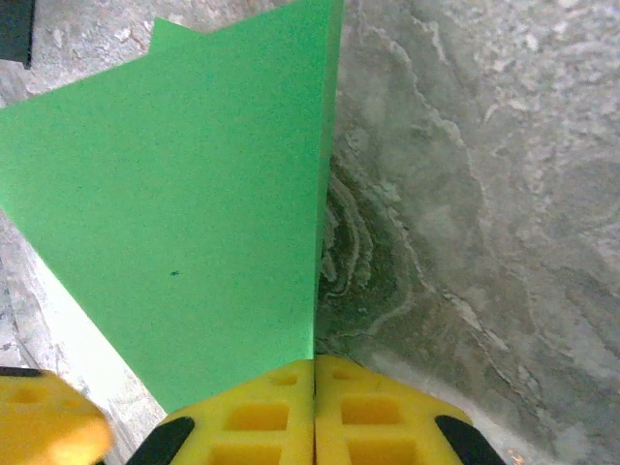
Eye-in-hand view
Work out how far point 584,143 is from the camera's viewpoint. Measure in centimetres. Answer in JSON. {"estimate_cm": 6.5}
Report the depth value at point 395,263. Measure in centimetres. Answer in JSON. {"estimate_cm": 9.6}
At what distance from the camera does point 498,170 appear, in centimetres? Answer in JSON. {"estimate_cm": 7.5}
Depth to point 236,360, please. Measure in centimetres. Answer in JSON. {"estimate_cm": 12.5}
Is point 590,217 farther from the camera than point 344,342, or is it the other way around? Answer in JSON. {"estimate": "point 344,342"}
How far into the scene is point 212,373, counting from the camera, in centimetres? Answer in JSON. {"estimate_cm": 12.9}
